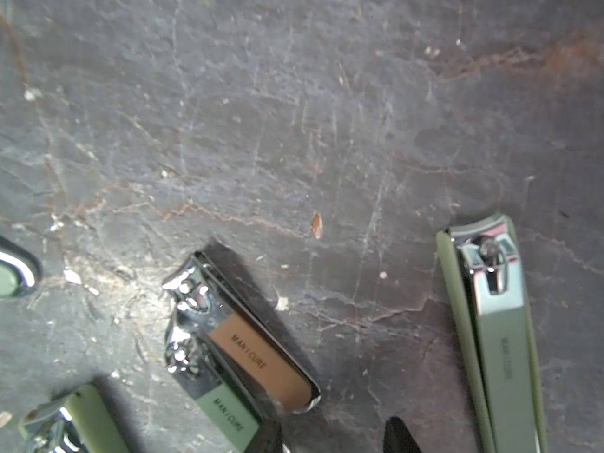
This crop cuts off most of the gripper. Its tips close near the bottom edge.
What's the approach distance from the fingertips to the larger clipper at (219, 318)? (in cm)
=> It's 1.0 cm.
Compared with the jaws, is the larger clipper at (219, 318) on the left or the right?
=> Looks like left.
